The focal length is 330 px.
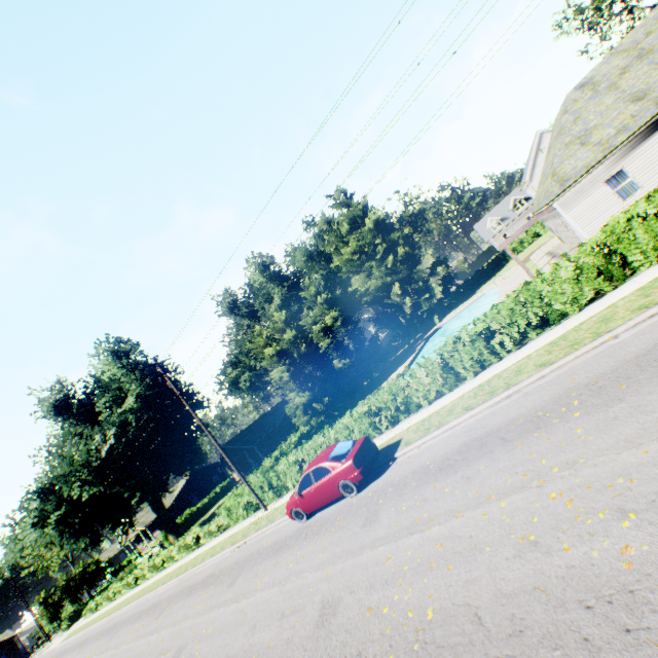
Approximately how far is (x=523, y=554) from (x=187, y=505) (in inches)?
2351

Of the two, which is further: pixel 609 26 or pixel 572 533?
pixel 609 26

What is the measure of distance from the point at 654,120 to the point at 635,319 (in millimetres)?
14306

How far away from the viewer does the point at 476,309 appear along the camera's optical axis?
3897 cm

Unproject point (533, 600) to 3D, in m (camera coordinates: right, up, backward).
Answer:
(2.59, -3.45, -4.17)

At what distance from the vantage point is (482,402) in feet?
34.2

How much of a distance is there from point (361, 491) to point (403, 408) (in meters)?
4.55

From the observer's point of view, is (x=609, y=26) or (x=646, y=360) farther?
(x=609, y=26)

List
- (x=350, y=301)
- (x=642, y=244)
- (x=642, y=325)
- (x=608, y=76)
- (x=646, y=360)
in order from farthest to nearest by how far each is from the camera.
(x=350, y=301)
(x=608, y=76)
(x=642, y=244)
(x=642, y=325)
(x=646, y=360)

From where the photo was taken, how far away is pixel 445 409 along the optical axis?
12.4 m

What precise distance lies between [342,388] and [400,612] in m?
29.7

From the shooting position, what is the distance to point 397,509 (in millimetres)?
8695

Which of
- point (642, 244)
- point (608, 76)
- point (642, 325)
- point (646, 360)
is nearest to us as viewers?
point (646, 360)

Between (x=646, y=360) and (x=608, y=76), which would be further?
(x=608, y=76)

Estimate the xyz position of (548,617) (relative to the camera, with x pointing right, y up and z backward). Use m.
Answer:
(2.59, -3.40, -3.88)

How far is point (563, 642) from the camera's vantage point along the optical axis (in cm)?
357

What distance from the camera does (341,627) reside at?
248 inches

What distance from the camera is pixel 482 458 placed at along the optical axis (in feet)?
25.8

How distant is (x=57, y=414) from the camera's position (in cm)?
3394

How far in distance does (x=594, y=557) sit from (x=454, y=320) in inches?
1514

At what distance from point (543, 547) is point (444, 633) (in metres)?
1.86

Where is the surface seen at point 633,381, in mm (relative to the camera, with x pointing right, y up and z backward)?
(5871, -1020, -6336)

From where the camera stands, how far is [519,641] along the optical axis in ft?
12.7
